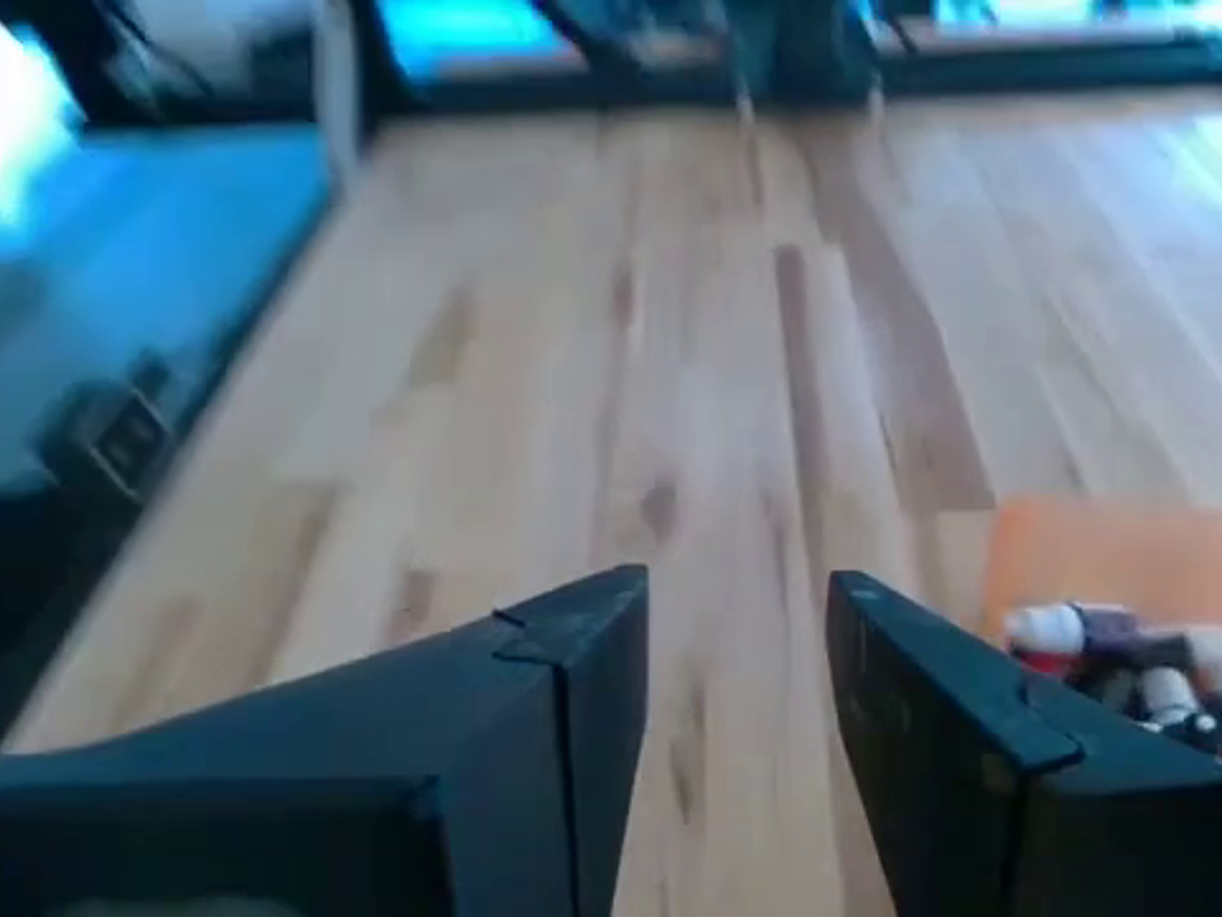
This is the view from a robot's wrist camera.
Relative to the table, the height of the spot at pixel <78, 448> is 2.0 inches.
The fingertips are 7.9 inches off the table.
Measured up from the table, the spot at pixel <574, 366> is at 0.0 inches.
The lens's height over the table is 11.5 inches.
